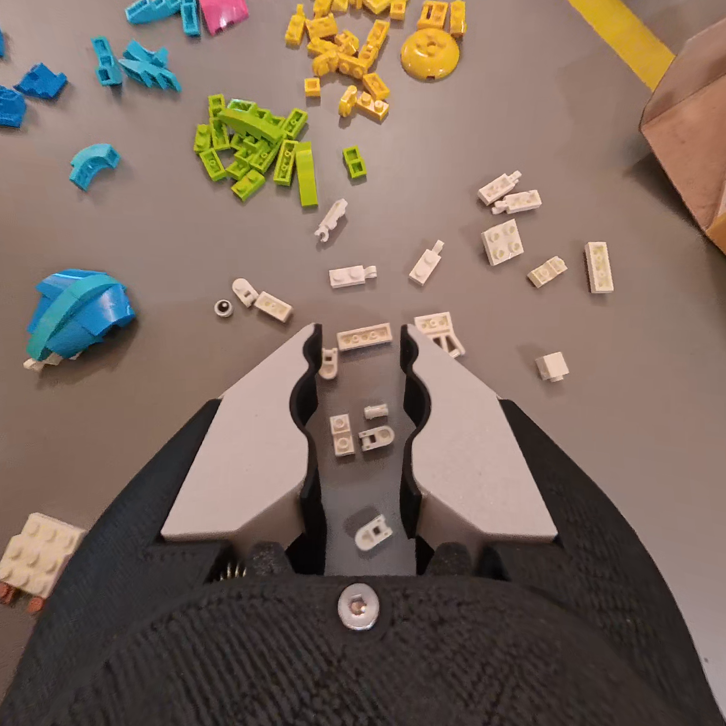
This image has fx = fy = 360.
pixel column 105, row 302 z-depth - 16.0 cm
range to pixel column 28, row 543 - 14.5 cm
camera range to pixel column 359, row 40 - 19.2 cm
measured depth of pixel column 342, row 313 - 16.6 cm
